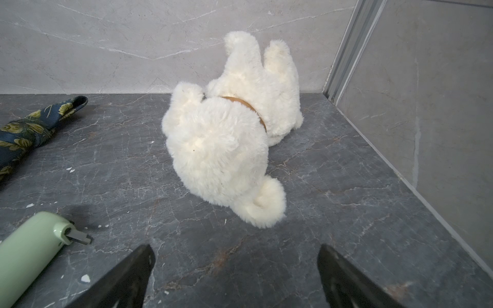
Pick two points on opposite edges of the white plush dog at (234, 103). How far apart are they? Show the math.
Physical size ≈ 21.4 cm
Endpoints: (215, 204), (249, 33)
Size in pixels = √((249 - 215)² + (204 - 33)²) = 174 px
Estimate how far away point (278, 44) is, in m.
0.241
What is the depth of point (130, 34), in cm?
34.1
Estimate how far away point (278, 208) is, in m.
0.185
